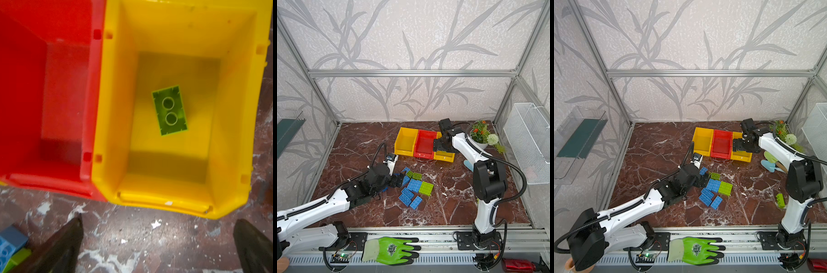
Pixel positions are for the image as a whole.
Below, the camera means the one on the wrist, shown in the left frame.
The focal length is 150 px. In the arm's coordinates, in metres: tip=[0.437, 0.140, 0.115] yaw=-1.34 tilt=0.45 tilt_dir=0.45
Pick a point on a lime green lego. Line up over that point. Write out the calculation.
Lime green lego: at (170, 110)
Where the gripper would land: (161, 183)
Offset right in the picture ≈ 0.009 m
Offset up in the picture ≈ 0.075 m
Picture right, in the arm's axes = (cos(yaw), sin(yaw)) = (cos(-1.34), sin(-1.34)) = (0.229, -0.973)
Picture up, in the arm's axes = (-sin(yaw), cos(yaw)) = (0.973, 0.229)
Move = offset right * picture right + offset up * picture up = 0.009 * (0.229, -0.973) + 0.075 * (0.973, 0.229) = (0.075, 0.008) m
Goal = tip + move = (0.437, 0.140) + (0.075, 0.008) = (0.512, 0.148) m
Distance to move = sqrt(0.075^2 + 0.008^2) = 0.075 m
Lined up already (within 0.02 m)? 0.075 >= 0.02, so no
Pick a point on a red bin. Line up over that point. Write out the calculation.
Red bin: at (14, 82)
Where the gripper would land: (161, 183)
Offset right in the picture ≈ -0.160 m
Offset up in the picture ≈ 0.104 m
Picture right, in the arm's axes = (cos(yaw), sin(yaw)) = (cos(-1.34), sin(-1.34)) = (0.229, -0.973)
Picture up, in the arm's axes = (-sin(yaw), cos(yaw)) = (0.973, 0.229)
Move = offset right * picture right + offset up * picture up = -0.160 * (0.229, -0.973) + 0.104 * (0.973, 0.229) = (0.065, 0.179) m
Goal = tip + move = (0.437, 0.140) + (0.065, 0.179) = (0.502, 0.319) m
Distance to move = sqrt(0.065^2 + 0.179^2) = 0.190 m
Lined up already (within 0.02 m)? 0.190 >= 0.02, so no
